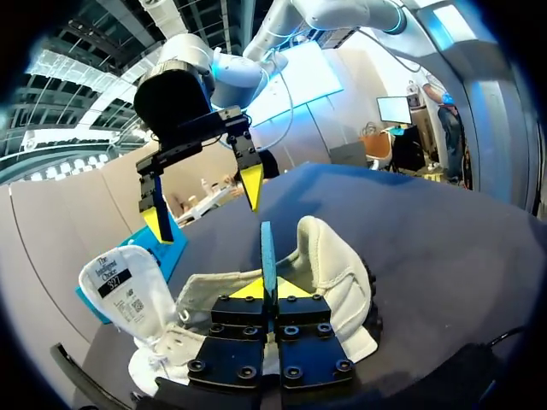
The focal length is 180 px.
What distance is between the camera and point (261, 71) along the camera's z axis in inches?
11.06

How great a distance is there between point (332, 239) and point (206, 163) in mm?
2333

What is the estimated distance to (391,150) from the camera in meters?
1.395

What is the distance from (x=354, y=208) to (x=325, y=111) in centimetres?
200.7

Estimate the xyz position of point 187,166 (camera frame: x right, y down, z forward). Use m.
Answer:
(-1.116, -0.560, 2.172)

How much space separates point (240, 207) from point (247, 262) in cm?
40.5

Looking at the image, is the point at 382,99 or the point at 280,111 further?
the point at 382,99

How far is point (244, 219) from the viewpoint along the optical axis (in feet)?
1.832

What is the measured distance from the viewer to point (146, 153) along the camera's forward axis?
2.153 metres

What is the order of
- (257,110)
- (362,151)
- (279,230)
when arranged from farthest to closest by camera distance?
(257,110) > (362,151) > (279,230)

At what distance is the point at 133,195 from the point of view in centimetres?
194.8

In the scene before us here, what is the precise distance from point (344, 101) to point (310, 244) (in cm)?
241.3

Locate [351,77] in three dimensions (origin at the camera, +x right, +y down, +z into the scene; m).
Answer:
(1.065, -1.759, 1.756)

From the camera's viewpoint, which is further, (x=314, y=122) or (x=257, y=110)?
(x=314, y=122)

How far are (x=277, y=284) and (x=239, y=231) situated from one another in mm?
410

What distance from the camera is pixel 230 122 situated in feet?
0.527

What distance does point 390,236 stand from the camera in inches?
8.50

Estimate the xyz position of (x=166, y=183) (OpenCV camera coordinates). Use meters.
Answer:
(-1.490, -0.367, 2.228)

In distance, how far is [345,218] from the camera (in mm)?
314

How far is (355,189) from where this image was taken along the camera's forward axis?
400mm

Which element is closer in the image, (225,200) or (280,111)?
(280,111)

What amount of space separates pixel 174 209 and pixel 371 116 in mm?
2962

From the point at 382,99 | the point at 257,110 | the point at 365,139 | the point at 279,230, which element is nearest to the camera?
the point at 279,230
